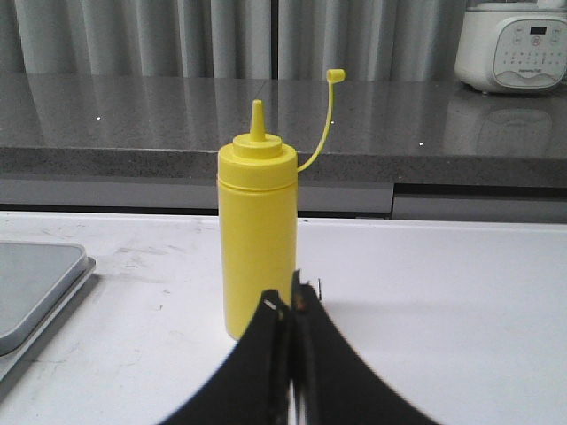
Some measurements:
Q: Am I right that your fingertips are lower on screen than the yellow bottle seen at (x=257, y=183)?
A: Yes.
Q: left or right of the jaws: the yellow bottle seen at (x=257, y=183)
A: Left.
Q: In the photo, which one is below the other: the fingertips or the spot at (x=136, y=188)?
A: The fingertips.
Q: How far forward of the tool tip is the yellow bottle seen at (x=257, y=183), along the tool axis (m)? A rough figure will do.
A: Around 0.20 m.
